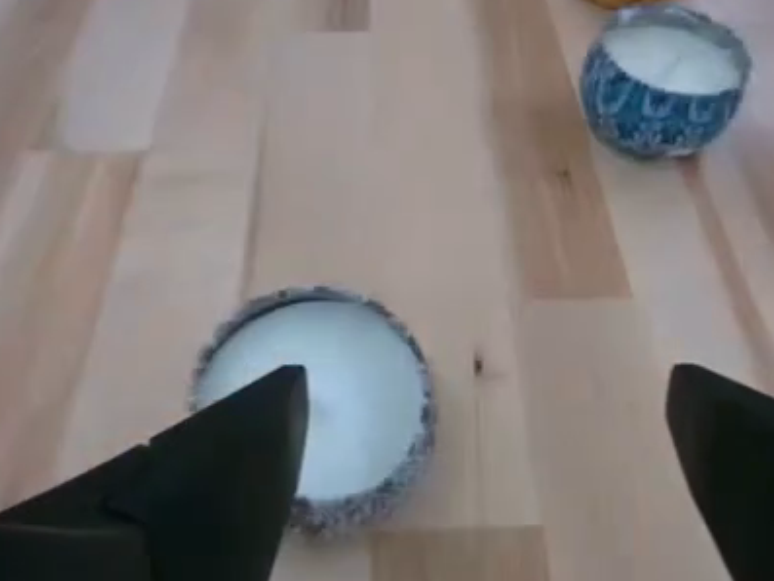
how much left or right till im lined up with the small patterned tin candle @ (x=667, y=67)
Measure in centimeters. Right 7.4 cm
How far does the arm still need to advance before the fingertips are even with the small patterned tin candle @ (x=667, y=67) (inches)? 5.8 in
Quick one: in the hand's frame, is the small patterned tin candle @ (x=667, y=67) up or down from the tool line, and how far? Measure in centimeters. Up 5.3 cm
